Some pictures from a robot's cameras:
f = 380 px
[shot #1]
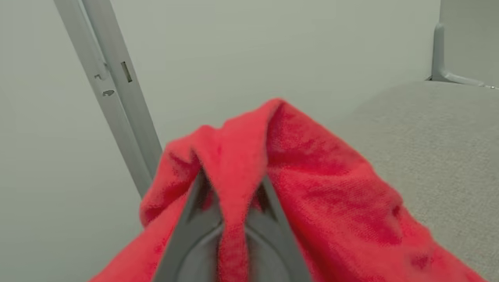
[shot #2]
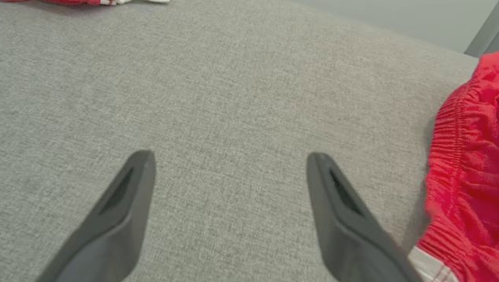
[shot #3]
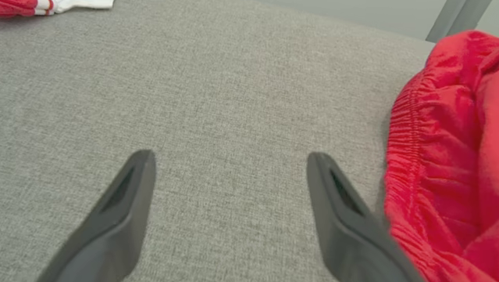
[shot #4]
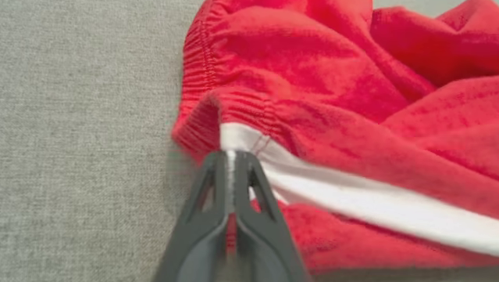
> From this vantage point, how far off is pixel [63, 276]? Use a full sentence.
Seen from the camera, pixel [63, 276] lies at a depth of 4.7 inches.
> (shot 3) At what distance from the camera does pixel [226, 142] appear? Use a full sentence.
From where the picture was taken, pixel [226, 142] is about 8.5 inches away.
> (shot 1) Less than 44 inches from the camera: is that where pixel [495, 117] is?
yep
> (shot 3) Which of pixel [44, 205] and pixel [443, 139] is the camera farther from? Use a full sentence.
Comparing pixel [44, 205] with pixel [443, 139], the object at greater depth is pixel [443, 139].
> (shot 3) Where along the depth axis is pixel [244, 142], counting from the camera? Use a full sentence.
Looking through the camera, pixel [244, 142] is about 8.6 inches away.
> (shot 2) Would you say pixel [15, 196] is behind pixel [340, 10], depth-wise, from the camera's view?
nope
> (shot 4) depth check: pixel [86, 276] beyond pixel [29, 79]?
nope
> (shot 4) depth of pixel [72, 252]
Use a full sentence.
From the lens, pixel [72, 252] is about 4.9 inches away.
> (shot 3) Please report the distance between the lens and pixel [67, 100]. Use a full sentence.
Pixel [67, 100] appears at a camera distance of 8.5 inches.
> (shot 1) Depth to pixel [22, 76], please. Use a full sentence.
Measured from the camera, pixel [22, 76] is 14.6 inches away.
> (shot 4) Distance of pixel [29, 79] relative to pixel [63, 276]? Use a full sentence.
Pixel [63, 276] and pixel [29, 79] sit about 4.0 inches from each other.
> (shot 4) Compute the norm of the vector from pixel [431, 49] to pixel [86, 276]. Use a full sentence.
Measured in 3D, the distance from pixel [431, 49] to pixel [86, 276] is 7.4 inches.
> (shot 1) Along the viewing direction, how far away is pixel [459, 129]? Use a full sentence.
From where the picture was taken, pixel [459, 129] is about 21.3 inches away.
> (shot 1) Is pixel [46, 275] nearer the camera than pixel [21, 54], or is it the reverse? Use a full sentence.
Of pixel [46, 275] and pixel [21, 54], the one in front from the camera's view is pixel [21, 54].
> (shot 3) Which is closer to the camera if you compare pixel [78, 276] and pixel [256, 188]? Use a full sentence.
Of pixel [78, 276] and pixel [256, 188], nearest the camera position is pixel [78, 276].
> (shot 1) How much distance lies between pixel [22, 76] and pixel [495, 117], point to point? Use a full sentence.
Pixel [495, 117] lies at a distance from pixel [22, 76] of about 23.9 inches.
